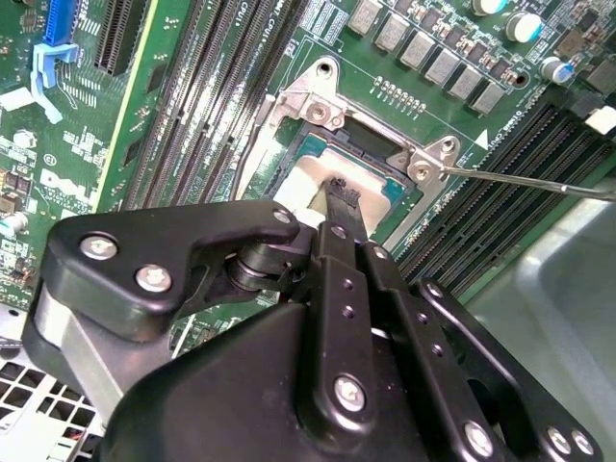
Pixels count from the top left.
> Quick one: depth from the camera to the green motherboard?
around 5.7 inches
